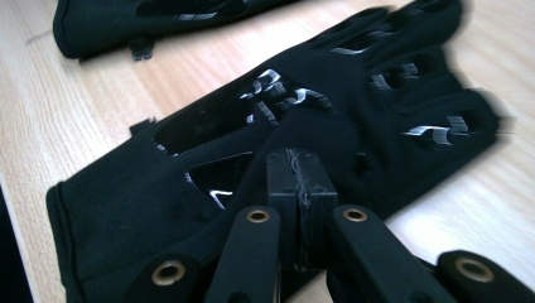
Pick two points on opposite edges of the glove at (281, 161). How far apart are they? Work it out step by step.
Real size ~ 16.8 cm
Edge pixels: (62, 275), (452, 73)
Size in the image = sqrt((452 - 62)**2 + (275 - 73)**2) = 439 px
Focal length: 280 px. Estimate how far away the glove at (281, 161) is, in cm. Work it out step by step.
Distance from the camera = focal length * real size / size in the image = 280 * 16.8 / 439 = 10.7 cm
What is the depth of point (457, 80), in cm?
11.4
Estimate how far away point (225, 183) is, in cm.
9.8
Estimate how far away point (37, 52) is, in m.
0.169
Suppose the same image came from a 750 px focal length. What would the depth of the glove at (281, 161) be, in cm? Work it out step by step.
Distance from the camera = focal length * real size / size in the image = 750 * 16.8 / 439 = 28.7 cm
